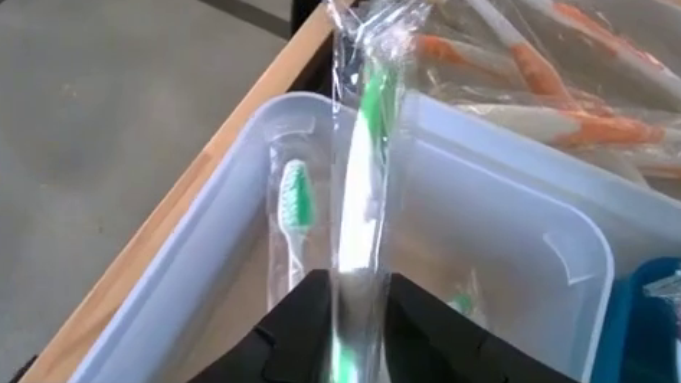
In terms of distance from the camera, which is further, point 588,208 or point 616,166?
point 616,166

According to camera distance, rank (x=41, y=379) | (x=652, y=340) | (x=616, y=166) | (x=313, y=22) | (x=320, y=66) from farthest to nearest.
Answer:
1. (x=313, y=22)
2. (x=320, y=66)
3. (x=616, y=166)
4. (x=41, y=379)
5. (x=652, y=340)

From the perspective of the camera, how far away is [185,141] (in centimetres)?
124.7

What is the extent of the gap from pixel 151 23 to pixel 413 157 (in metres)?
1.503

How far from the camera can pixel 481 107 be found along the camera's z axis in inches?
6.93

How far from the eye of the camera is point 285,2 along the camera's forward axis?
1.557m

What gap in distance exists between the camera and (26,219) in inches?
42.64

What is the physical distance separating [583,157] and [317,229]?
0.112m

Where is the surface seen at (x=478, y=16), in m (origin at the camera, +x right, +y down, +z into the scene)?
(0.054, -0.069, 0.191)

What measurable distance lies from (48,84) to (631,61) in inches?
57.20

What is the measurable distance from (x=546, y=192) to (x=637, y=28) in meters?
0.126

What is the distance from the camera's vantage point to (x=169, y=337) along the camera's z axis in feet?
0.496

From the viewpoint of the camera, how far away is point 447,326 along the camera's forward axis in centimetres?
7.7

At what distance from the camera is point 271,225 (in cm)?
17.8

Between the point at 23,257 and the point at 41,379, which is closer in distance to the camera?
the point at 41,379

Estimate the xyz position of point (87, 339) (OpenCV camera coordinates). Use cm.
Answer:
(-10.2, 5.9, 17.8)

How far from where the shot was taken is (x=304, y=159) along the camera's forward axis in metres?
0.179

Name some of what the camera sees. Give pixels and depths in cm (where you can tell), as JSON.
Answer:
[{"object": "white bin", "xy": [485, 231], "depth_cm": 17.9}, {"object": "green toothbrush", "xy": [363, 173]}]
